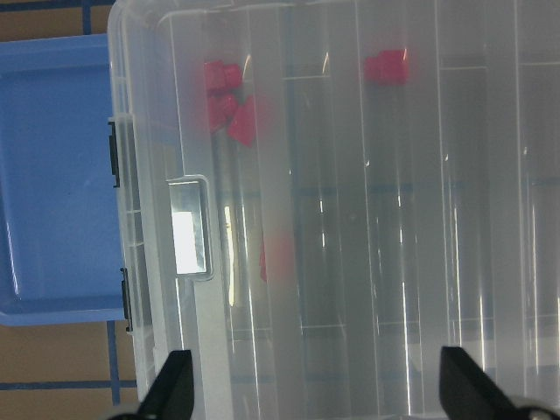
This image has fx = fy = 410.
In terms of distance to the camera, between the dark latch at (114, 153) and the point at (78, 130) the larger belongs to the point at (78, 130).
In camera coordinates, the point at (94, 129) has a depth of forty-nine centimetres.
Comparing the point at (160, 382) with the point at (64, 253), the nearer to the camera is the point at (160, 382).
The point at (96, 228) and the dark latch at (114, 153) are twenty-three centimetres apart.
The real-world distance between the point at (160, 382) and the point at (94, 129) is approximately forty-four centimetres.
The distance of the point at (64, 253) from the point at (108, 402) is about twenty centimetres.
